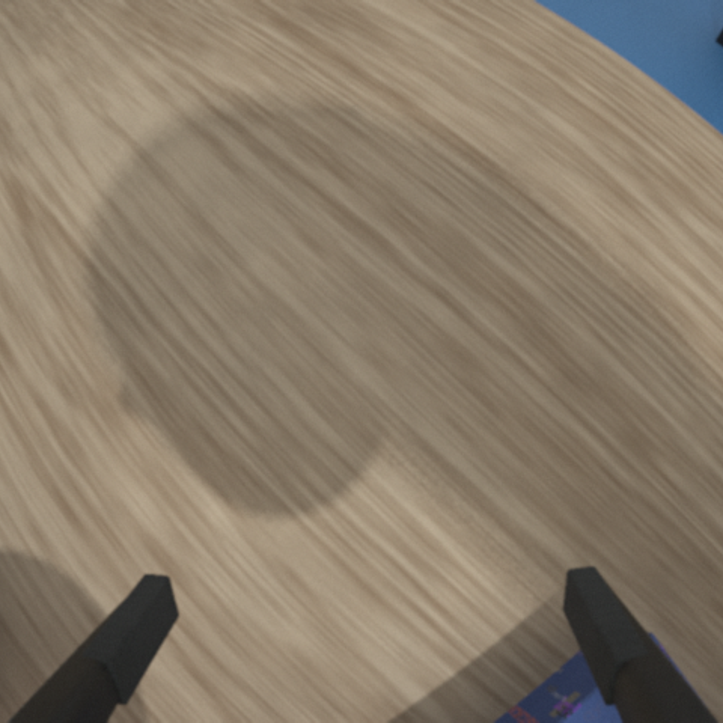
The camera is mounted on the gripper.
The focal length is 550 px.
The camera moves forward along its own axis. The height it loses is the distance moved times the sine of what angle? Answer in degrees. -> Roughly 69 degrees.
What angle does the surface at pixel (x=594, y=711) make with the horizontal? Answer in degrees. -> Roughly 0 degrees.
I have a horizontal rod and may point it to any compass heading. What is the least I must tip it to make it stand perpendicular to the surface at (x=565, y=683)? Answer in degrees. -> Roughly 0 degrees.
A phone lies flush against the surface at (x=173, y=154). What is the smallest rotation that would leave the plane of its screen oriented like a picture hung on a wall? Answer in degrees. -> Roughly 90 degrees.
